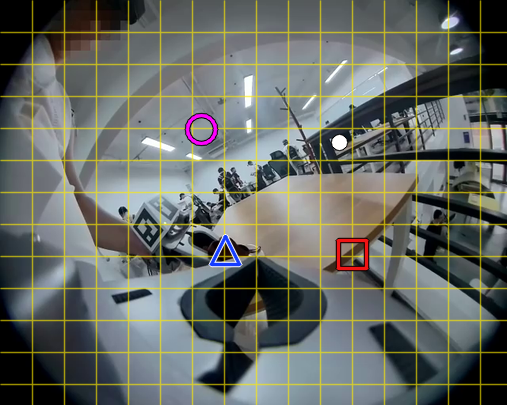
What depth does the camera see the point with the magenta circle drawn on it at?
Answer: Along the camera's viewing axis, the point with the magenta circle drawn on it is 357.2 centimetres out.
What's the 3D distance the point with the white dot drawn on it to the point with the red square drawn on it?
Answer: distance from the point with the white dot drawn on it to the point with the red square drawn on it is roughly 217.9 centimetres
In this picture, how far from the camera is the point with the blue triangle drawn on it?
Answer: The depth of the point with the blue triangle drawn on it is 21.2 centimetres.
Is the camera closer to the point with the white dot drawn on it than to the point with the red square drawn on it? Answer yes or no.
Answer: No
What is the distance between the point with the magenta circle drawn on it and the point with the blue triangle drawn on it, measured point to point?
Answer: A string stretched from the point with the magenta circle drawn on it to the point with the blue triangle drawn on it would measure 456.2 centimetres.
